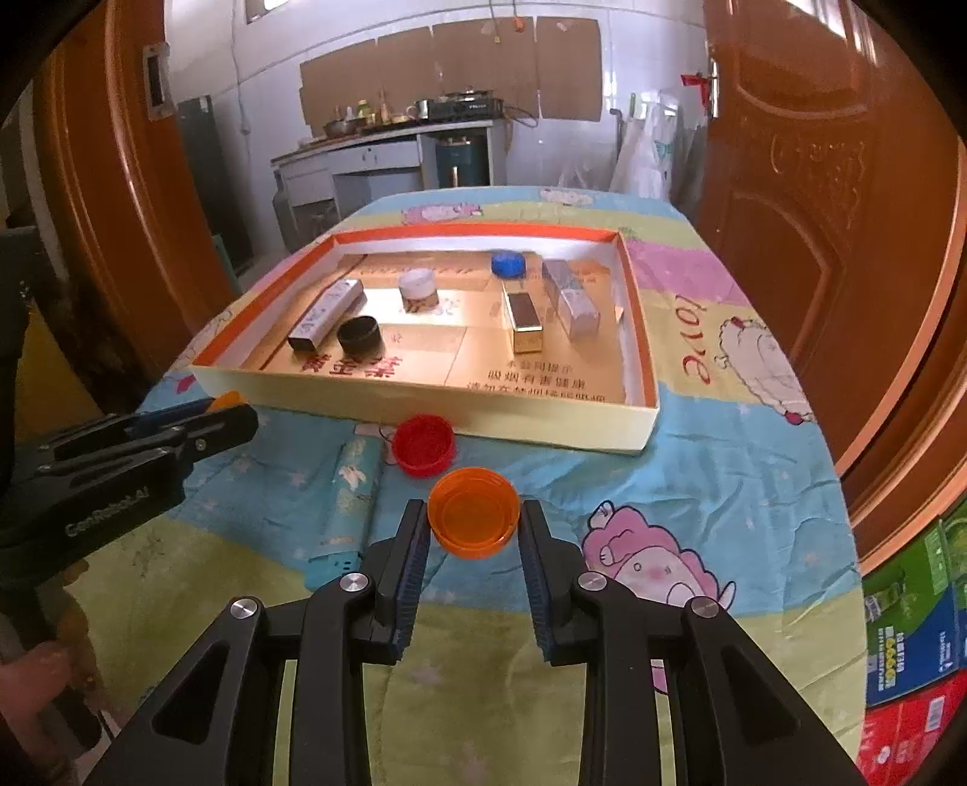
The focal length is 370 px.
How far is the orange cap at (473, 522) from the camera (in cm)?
12.2
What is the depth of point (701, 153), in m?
1.04
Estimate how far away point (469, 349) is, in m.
0.23
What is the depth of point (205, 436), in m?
0.12
